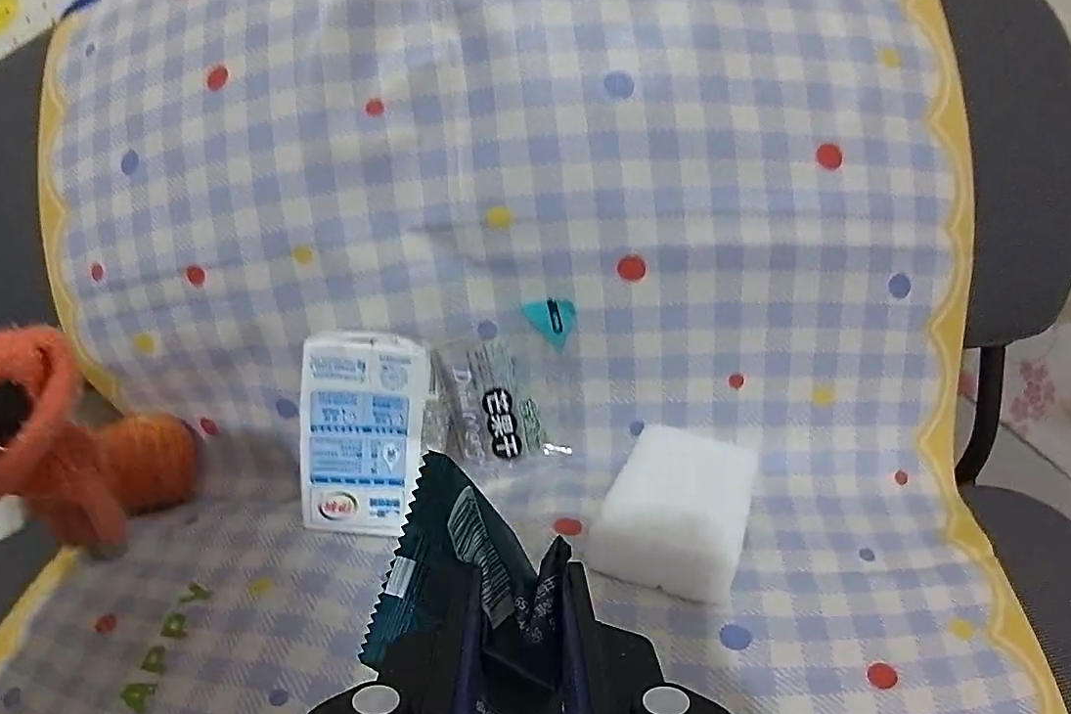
**Would a depth camera at this viewpoint give the white sponge a greater depth reading than the dark green wrapper?**
Yes.

**Suppose a sheet of paper hides the photo's right half. Would most of the apple be hidden?**
No.

**To guide a person at the camera from the dark green wrapper to the apple, do I say go left or right?**
Left.

**The arm sets a ruler down so it separates the white sponge from the dark green wrapper. Which side of the ruler is the white sponge on in the image, right or left?**
Right.

**Towing the dark green wrapper and the apple away from the lens together, is the apple the trailing one?**
No.

